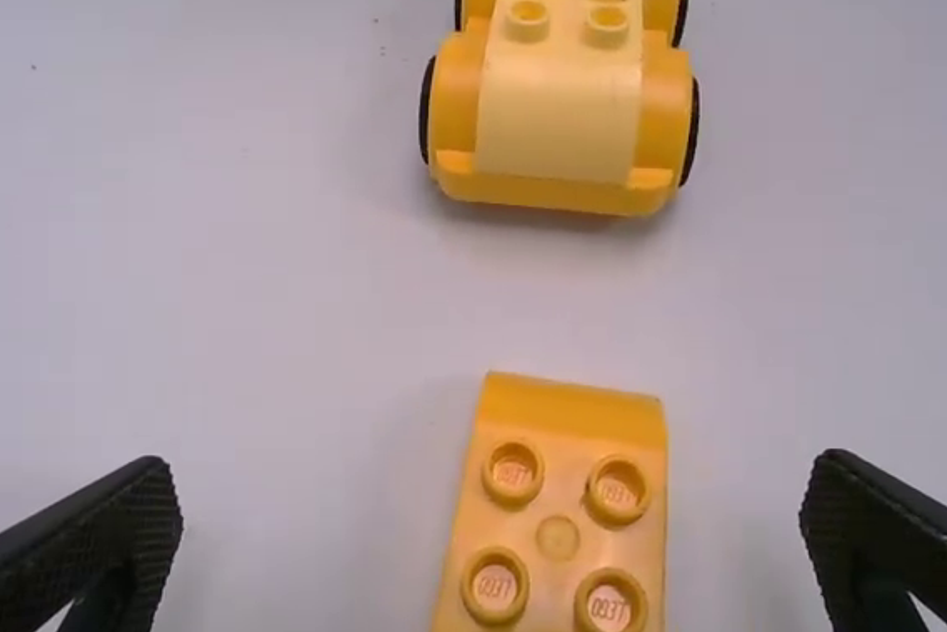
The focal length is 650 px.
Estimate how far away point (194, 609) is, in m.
0.109
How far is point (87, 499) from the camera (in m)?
0.076
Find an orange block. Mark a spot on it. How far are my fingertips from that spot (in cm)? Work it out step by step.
Where the fingertips would meet: pixel (492, 491), depth: about 9.5 cm
Orange block: pixel (559, 537), depth: about 9.5 cm
Ahead = object depth - fingertip depth = 9.5 - 9.5 = 0.0 cm
Right of the fingertips: about 1.0 cm
Down from the fingertips: about 0.7 cm
Total distance = sqrt(ahead^2 + right^2 + down^2) = sqrt(0.0^2 + 1.0^2 + 0.7^2) = 1.2 cm
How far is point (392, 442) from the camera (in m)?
0.125
